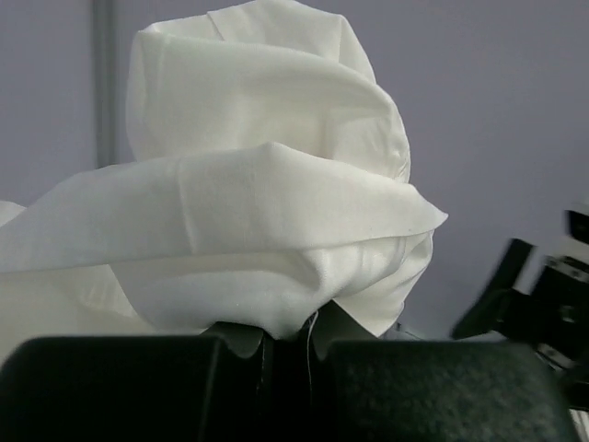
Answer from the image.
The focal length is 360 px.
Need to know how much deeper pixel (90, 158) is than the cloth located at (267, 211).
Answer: about 27.9 inches
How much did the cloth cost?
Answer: I can't tell the cloth's price from a photo.
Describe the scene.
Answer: White fabric is bunched up and folded just above dark gripper jaws at the bottom of the view. Behind it is a plain greyish wall, and a blurry black and white mechanical-looking object sits at the right.
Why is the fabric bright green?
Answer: The fabric isn't green; it is white.
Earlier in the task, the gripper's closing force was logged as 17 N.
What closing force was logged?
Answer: The logged closing force was 17 N.
